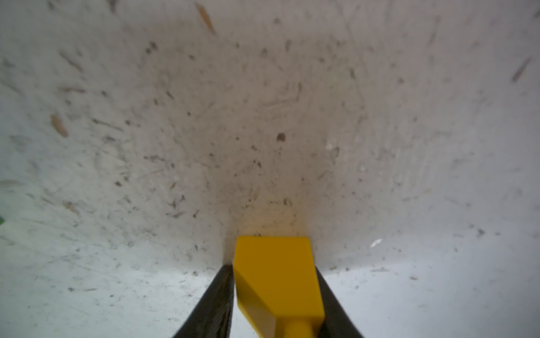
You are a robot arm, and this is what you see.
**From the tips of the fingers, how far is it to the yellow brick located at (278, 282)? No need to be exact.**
0.03 meters

